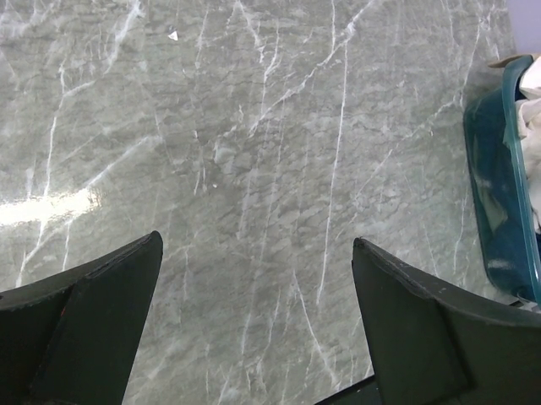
How far from the tips of my gripper is the white cloth seen at (528, 109)?
(1) 21.4 cm
(2) 44.3 cm
Answer: (2) 44.3 cm
